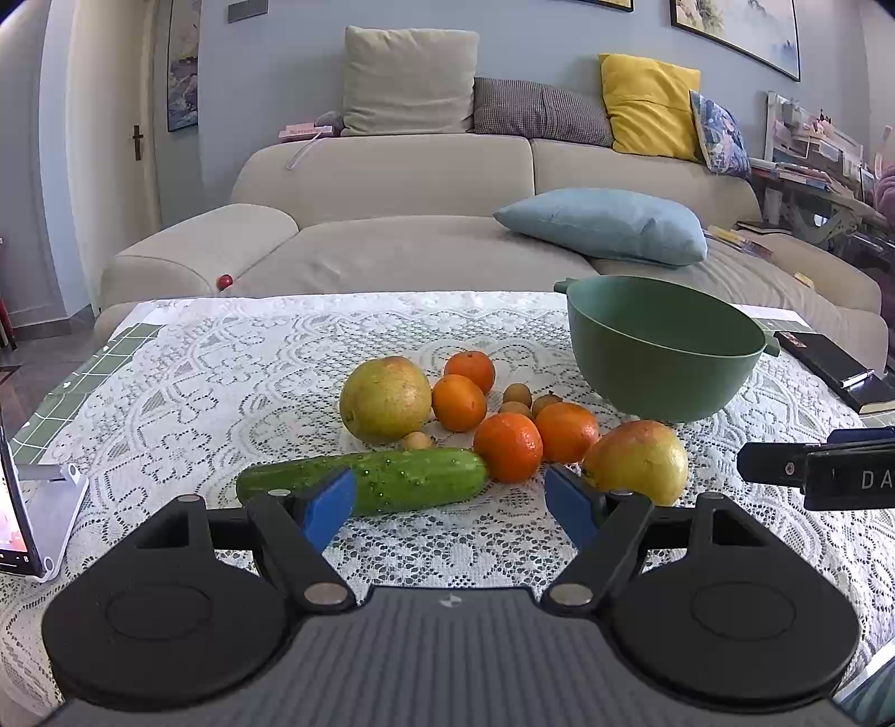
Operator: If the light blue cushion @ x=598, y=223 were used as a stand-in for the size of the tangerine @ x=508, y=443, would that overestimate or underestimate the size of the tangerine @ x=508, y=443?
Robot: overestimate
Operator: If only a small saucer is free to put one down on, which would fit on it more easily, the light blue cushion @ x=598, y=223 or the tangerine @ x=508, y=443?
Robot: the tangerine
